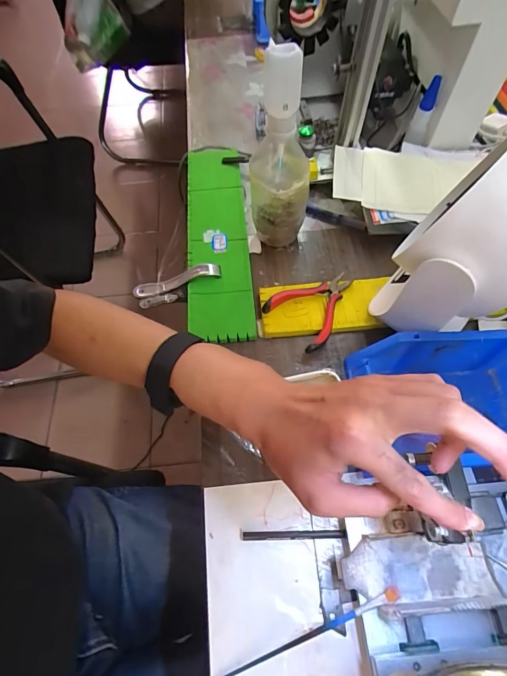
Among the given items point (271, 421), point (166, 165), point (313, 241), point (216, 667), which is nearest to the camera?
point (271, 421)

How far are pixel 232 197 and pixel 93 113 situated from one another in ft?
7.885

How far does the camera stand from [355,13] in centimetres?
51.3

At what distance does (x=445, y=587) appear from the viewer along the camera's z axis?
0.951 feet

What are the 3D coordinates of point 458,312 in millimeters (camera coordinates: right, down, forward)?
(183, -22, 323)

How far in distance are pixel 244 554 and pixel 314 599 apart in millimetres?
70

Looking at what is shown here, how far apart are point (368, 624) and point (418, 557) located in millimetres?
67

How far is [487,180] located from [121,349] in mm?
311

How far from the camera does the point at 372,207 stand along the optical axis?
479mm

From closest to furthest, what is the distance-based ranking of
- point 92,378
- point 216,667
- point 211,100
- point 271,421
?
point 271,421 < point 216,667 < point 211,100 < point 92,378

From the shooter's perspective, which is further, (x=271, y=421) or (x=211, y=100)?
(x=211, y=100)

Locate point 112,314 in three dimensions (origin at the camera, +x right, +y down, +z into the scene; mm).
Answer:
(-127, -21, 323)

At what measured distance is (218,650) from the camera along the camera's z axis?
0.945 ft

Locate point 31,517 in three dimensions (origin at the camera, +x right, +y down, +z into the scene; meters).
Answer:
(-0.219, 0.177, 0.350)

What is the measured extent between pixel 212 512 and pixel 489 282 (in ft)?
1.035

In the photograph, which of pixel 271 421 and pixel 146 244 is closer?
pixel 271 421

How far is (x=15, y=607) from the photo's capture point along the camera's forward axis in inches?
12.08

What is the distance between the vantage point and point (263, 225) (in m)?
0.485

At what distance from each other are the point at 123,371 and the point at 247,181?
419mm

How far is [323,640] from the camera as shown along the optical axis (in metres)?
0.295

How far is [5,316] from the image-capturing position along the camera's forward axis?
0.964 ft

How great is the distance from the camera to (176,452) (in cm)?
105.2

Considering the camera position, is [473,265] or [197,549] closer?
[473,265]
